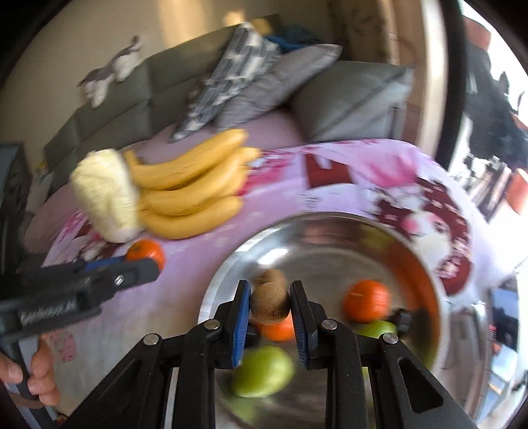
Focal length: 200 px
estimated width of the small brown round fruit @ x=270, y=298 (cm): 2.3
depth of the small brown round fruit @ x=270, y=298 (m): 0.108
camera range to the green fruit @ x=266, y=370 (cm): 13.4
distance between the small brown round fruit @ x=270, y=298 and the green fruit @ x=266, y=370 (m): 0.077
